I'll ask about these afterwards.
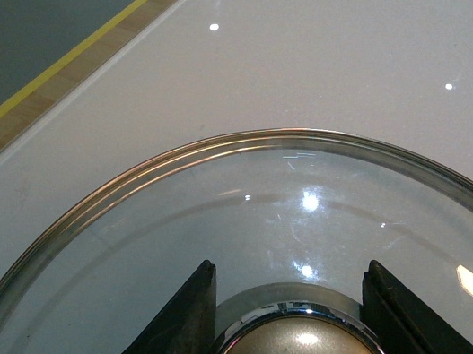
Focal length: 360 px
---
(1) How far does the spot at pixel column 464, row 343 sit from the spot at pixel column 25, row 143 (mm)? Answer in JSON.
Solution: {"result_mm": 237}
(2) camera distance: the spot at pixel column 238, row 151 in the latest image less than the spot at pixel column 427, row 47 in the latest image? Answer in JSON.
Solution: {"result": true}
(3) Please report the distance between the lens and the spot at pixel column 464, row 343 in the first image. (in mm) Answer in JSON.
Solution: {"result_mm": 65}
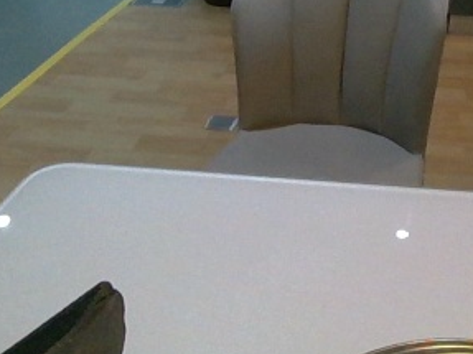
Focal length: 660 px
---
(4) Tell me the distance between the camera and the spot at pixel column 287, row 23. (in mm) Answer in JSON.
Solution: {"result_mm": 1489}
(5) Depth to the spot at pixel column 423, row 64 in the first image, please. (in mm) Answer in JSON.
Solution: {"result_mm": 243}
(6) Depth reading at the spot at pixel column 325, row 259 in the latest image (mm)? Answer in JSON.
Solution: {"result_mm": 676}
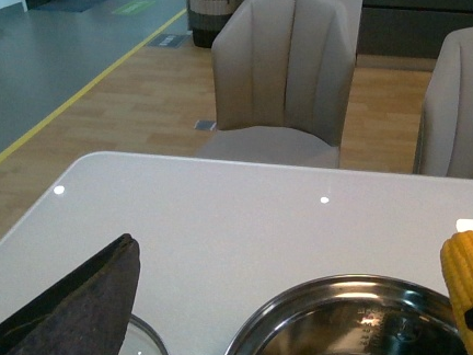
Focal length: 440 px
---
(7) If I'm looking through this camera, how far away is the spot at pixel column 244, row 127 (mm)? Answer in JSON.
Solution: {"result_mm": 1616}
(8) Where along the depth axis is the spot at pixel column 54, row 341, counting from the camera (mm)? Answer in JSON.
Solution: {"result_mm": 72}
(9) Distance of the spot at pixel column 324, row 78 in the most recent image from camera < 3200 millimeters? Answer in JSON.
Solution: {"result": true}
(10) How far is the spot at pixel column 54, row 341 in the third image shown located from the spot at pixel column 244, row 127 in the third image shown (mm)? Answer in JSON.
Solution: {"result_mm": 1559}
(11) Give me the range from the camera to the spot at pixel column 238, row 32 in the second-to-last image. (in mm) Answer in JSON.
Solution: {"result_mm": 1477}
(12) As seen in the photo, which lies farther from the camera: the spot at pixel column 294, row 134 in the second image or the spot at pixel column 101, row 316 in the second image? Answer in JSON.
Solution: {"result": "spot at pixel column 294, row 134 in the second image"}
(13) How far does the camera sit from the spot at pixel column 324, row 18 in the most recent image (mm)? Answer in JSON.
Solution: {"result_mm": 1306}
